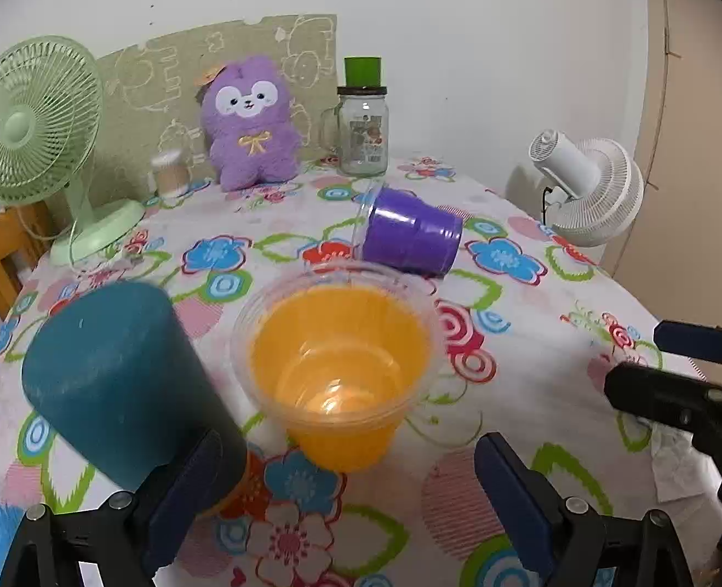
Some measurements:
In this picture, how far from the camera is the purple cup seen at 407,235? Use a full sentence. -> In camera coordinates, the purple cup seen at 407,235 has a depth of 24.9 centimetres.
In this picture, how far from the camera is the orange cup seen at 342,372? Use a full sentence. -> In camera coordinates, the orange cup seen at 342,372 has a depth of 14.6 centimetres.
In this picture, how far from the camera is the teal cup seen at 123,383? Use a full sentence. -> In camera coordinates, the teal cup seen at 123,383 has a depth of 7.3 centimetres.
In this picture, how far from the camera is the tabletop seen at 533,350? Use a full sentence. -> In camera coordinates, the tabletop seen at 533,350 has a depth of 21.2 centimetres.
In this picture, how far from the camera is point 387,308? Use a full sentence. -> In camera coordinates, point 387,308 has a depth of 14.3 centimetres.
In this picture, how far from the camera is point 238,83? Use a full sentence. -> In camera coordinates, point 238,83 has a depth of 40.5 centimetres.
ok so point 301,306 and point 202,286, which one is further away from the camera in this shot
Use a full sentence. -> Comparing point 301,306 with point 202,286, the object at greater depth is point 202,286.
I want to know how far point 185,85 is from the camera. Use a full sentence. -> From where the picture was taken, point 185,85 is about 41.3 centimetres away.
